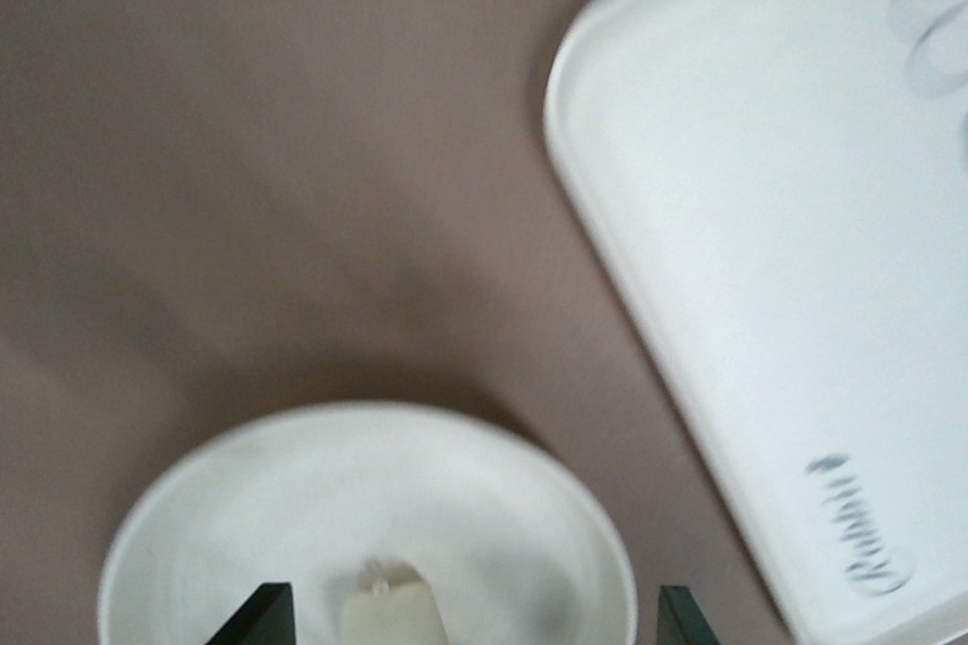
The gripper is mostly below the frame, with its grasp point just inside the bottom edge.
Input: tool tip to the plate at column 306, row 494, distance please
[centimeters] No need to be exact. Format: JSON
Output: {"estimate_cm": 9}
